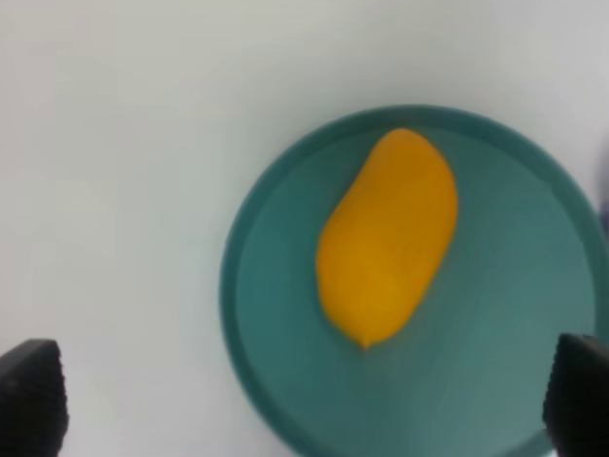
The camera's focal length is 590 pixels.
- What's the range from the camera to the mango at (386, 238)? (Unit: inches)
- Somewhere near 11.5 inches.
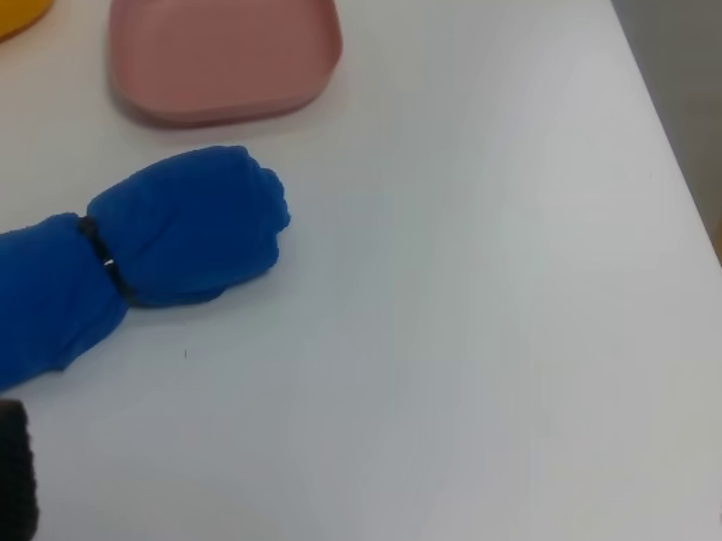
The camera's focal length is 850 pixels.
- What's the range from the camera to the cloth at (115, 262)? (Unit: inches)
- Somewhere near 15.4 inches.
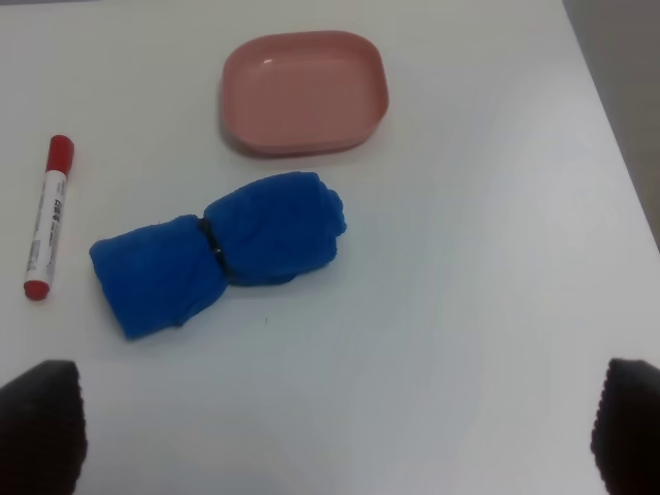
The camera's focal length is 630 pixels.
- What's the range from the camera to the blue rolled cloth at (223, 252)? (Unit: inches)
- Somewhere near 15.8 inches.
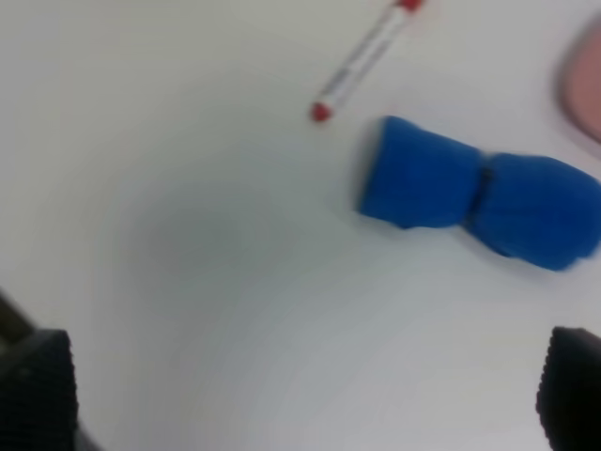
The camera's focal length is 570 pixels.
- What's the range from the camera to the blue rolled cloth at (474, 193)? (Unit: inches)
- Somewhere near 14.5 inches.
